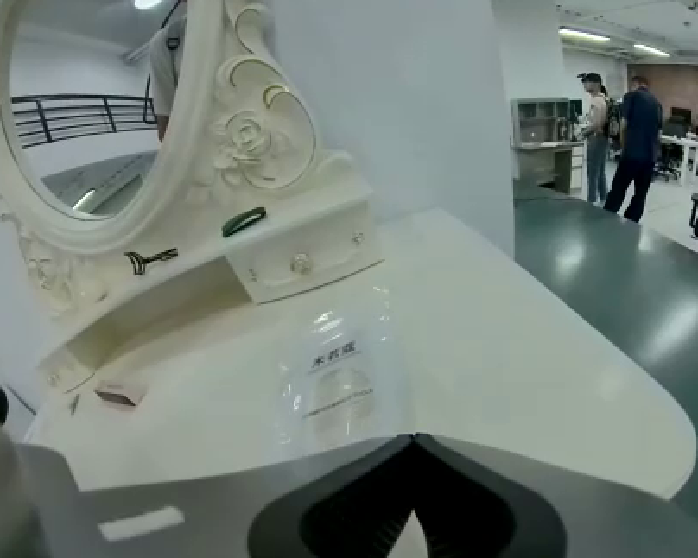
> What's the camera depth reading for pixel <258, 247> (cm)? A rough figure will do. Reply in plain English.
The distance from the camera to pixel <258, 247> is 29 cm.
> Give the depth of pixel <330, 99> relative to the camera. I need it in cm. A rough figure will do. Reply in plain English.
Looking through the camera, pixel <330, 99> is about 35 cm away.
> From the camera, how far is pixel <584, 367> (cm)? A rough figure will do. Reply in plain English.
From the viewpoint of this photo, pixel <584, 367> is 11 cm away.
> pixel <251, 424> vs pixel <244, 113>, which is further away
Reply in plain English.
Depth comparison of pixel <251, 424> and pixel <244, 113>: the farther is pixel <244, 113>.
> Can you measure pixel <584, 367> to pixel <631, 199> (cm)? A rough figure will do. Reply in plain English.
The distance from pixel <584, 367> to pixel <631, 199> is 291 cm.
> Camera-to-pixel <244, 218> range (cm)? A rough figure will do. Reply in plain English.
Pixel <244, 218> appears at a camera distance of 29 cm.
